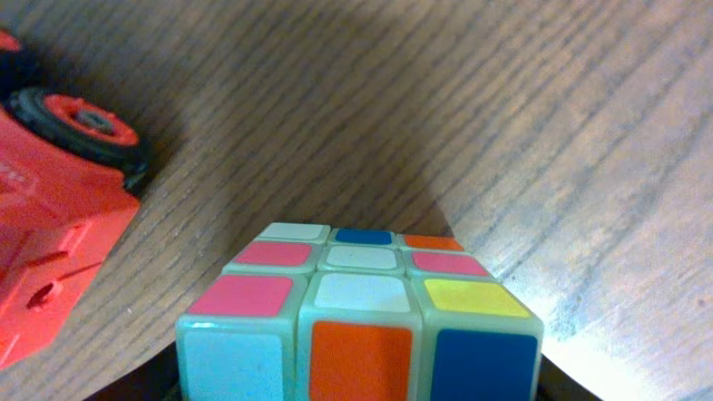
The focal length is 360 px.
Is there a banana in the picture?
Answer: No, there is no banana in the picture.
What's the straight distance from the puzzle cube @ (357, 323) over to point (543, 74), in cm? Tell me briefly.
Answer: I get 8.6 cm.
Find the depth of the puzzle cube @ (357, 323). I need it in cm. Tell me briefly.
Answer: 5.7 cm from the camera.
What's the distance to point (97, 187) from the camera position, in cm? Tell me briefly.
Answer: I'd estimate 8.2 cm.
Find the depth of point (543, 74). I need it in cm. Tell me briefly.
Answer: Roughly 9.9 cm from the viewpoint.
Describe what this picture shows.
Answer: A colourful puzzle cube is seen close up above a brown wood-grain surface, with part of a red toy with black wheels at the left.
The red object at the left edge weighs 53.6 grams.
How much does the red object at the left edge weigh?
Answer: It weighs 53.6 grams.
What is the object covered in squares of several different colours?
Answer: It is a puzzle cube.
